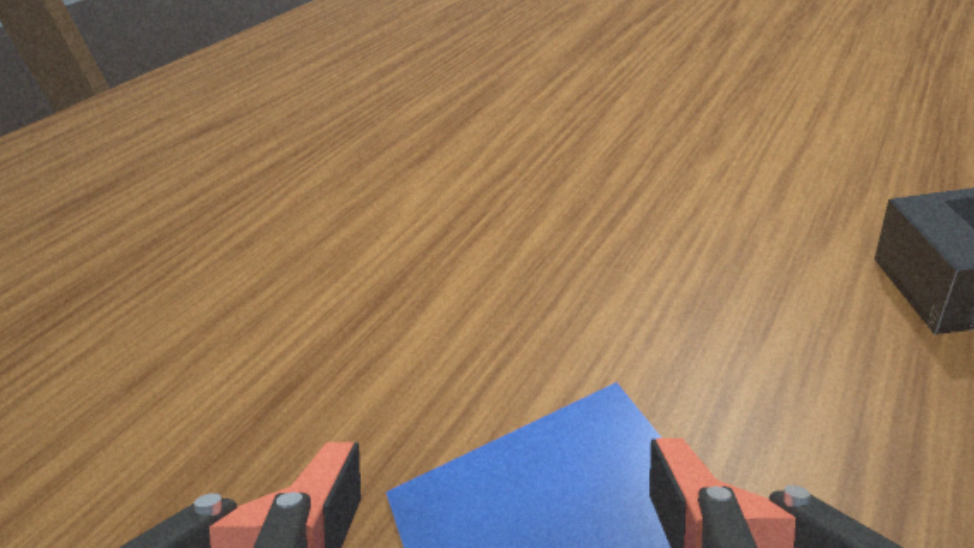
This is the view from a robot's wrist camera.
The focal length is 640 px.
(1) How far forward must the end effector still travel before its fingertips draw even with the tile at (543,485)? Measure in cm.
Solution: 3.4 cm forward.
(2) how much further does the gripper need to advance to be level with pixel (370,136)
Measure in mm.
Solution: Pixel (370,136): 268 mm.
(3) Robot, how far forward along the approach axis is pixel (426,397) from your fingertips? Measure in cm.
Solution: 7.3 cm or so.
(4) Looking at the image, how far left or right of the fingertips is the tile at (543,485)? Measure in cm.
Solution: Looks like 1.1 cm to the right.
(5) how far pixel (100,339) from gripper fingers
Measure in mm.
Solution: approx 216 mm
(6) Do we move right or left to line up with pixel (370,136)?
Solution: Left.
